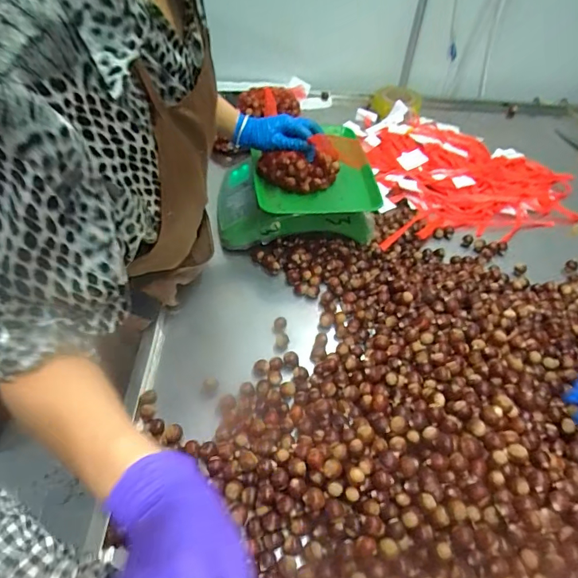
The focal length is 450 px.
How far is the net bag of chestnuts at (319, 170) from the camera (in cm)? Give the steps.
Endpoints: (263, 179), (362, 147)
True span ≈ 19.0 cm
Apparent span = √((362 - 263)² + (179 - 147)²) = 104 px
Depth = focal length · true span / apparent span = 450 · 19.0 / 104 = 82.2 cm
